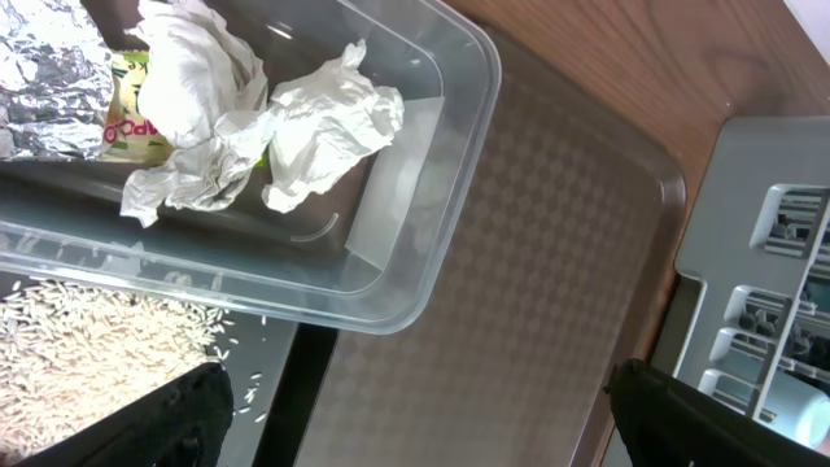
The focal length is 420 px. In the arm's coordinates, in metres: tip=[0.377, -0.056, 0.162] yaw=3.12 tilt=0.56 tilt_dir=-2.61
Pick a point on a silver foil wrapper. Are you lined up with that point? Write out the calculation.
Silver foil wrapper: pixel (56, 82)
Spot straight below the gripper: (309, 280)
Gap right in the picture ≈ -0.088 m
Gap up in the picture ≈ 0.081 m
Picture right, in the arm's axes = (cos(yaw), sin(yaw)) = (cos(3.12), sin(3.12)) = (-1.000, 0.022)
Picture up, in the arm's axes = (-sin(yaw), cos(yaw)) = (-0.022, -1.000)
Move = gap right · picture right + gap up · picture up = -0.088 · (-1.000, 0.022) + 0.081 · (-0.022, -1.000) = (0.086, -0.083) m
New position = tip + move = (0.377, -0.056) + (0.086, -0.083) = (0.463, -0.139) m
Distance to move = √(0.086² + (-0.083)²) = 0.120 m
Lined up (within 0.02 m)? 0.120 ≥ 0.02, so no
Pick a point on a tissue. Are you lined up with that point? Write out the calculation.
Tissue: pixel (339, 116)
Spot straight below the gripper: (309, 280)
Gap right in the picture ≈ 0.019 m
Gap up in the picture ≈ 0.068 m
Picture right, in the arm's axes = (cos(yaw), sin(yaw)) = (cos(3.12), sin(3.12)) = (-1.000, 0.022)
Picture up, in the arm's axes = (-sin(yaw), cos(yaw)) = (-0.022, -1.000)
Move = gap right · picture right + gap up · picture up = 0.019 · (-1.000, 0.022) + 0.068 · (-0.022, -1.000) = (-0.020, -0.068) m
New position = tip + move = (0.377, -0.056) + (-0.020, -0.068) = (0.357, -0.124) m
Distance to move = √((-0.020)² + (-0.068)²) = 0.071 m
Lined up (within 0.02 m)? 0.071 ≥ 0.02, so no
